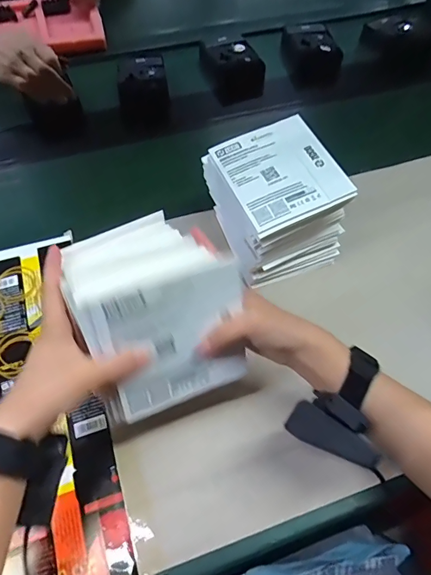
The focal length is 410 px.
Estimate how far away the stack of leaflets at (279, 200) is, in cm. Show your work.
Opposite edges: (259, 127), (312, 268)
Actual span ≈ 17.2 cm
Apparent span = √((312 − 259)² + (268 − 127)²) = 151 px
Depth = focal length × actual span ÷ apparent span = 410 × 17.2 ÷ 151 = 46.7 cm
